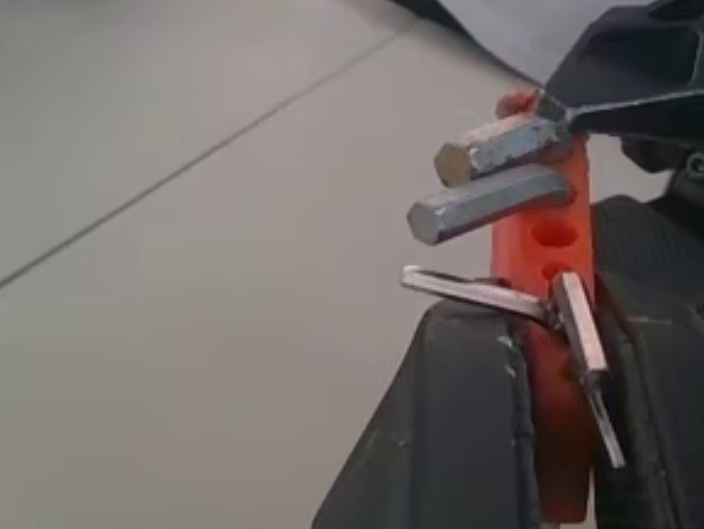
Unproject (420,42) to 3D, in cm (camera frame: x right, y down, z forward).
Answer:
(5.0, -16.1, 70.1)

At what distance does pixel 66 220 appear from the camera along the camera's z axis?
0.370 meters

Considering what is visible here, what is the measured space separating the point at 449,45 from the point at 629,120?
0.628m

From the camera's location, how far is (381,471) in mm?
68

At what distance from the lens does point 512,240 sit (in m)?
0.095

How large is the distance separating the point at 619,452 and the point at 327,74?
0.528 metres

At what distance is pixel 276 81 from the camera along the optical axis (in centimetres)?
54.2

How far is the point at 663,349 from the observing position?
0.076 metres

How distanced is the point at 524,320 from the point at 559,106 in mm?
25

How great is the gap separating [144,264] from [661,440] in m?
0.310

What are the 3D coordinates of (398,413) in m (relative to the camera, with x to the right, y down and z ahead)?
(0.004, 0.011, 0.072)

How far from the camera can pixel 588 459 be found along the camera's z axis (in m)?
0.081

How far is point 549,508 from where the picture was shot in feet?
0.271

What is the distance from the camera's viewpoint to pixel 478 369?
2.95 inches

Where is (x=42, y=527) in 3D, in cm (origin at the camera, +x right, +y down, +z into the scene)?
(-7.8, 6.7, 25.8)

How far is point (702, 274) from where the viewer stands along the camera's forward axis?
16.7 centimetres
